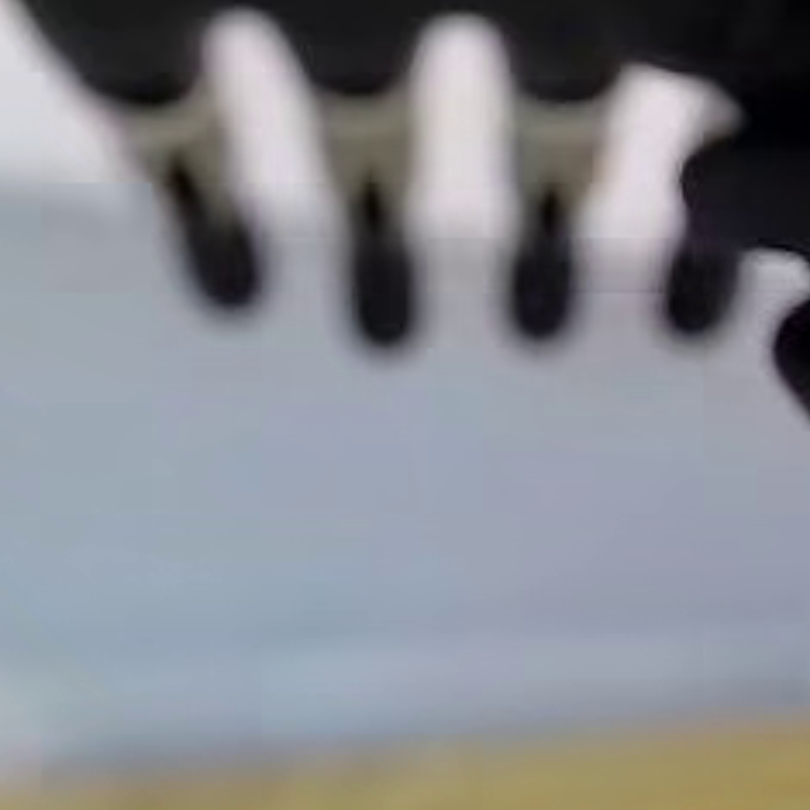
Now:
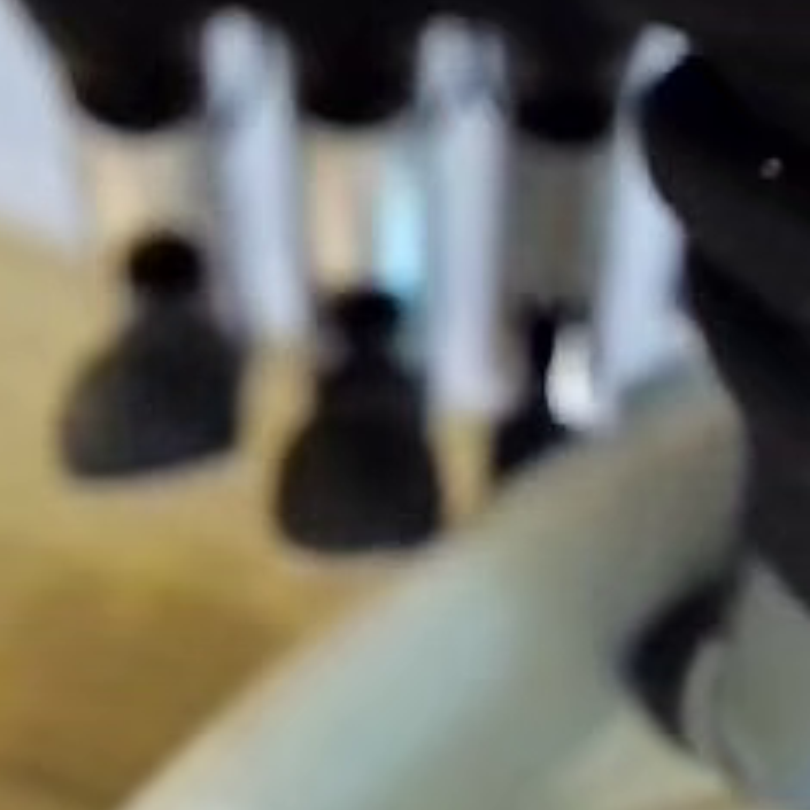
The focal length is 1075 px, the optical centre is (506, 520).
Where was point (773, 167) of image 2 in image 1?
on the gripper
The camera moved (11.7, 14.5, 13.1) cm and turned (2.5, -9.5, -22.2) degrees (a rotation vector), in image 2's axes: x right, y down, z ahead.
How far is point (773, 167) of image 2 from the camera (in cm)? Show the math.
Same point in image 1: it moves with the camera, so can't triangulate
Depth ≈ 7.0 cm
